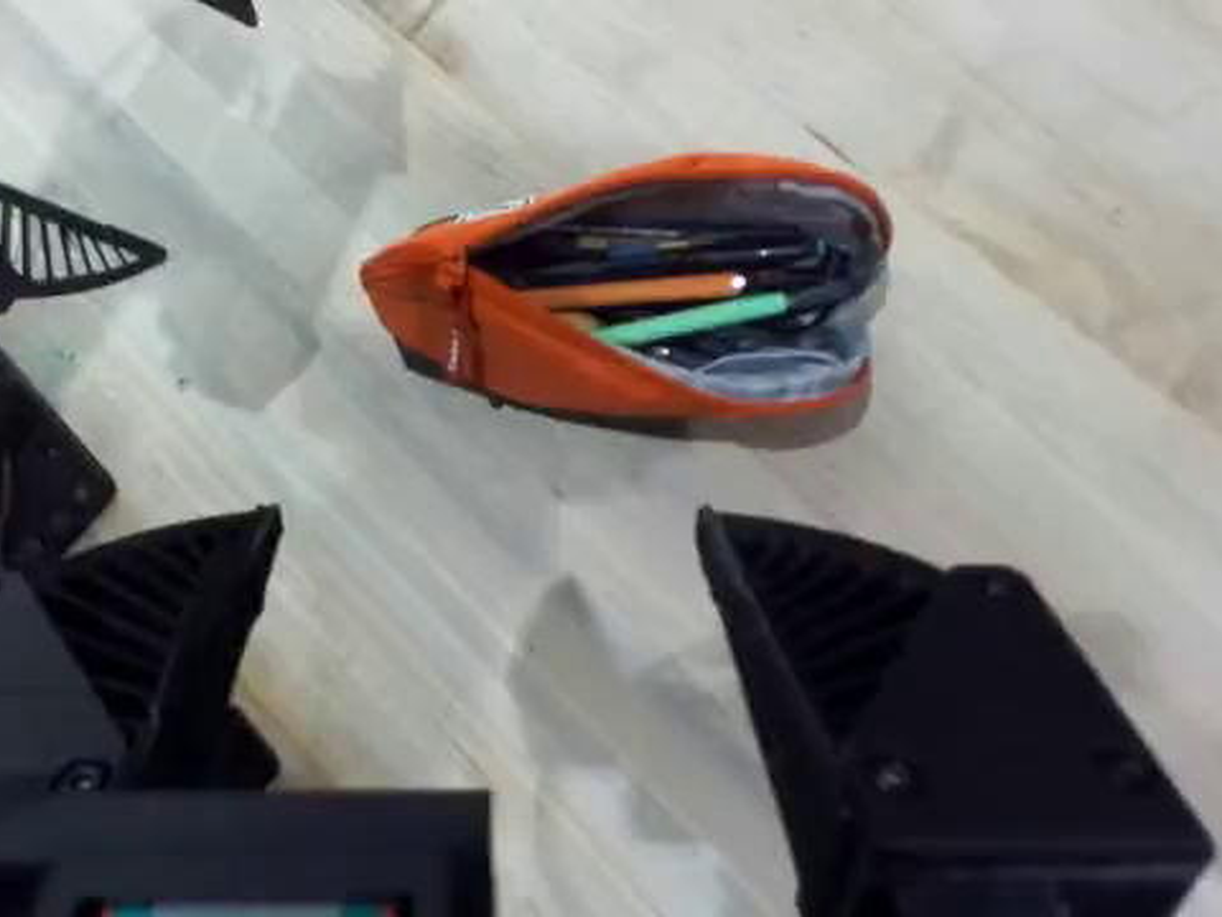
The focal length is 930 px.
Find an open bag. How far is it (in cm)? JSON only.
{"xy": [543, 322], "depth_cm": 37.8}
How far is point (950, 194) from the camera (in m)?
0.430
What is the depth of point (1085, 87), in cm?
42.1
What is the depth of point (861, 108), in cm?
44.4
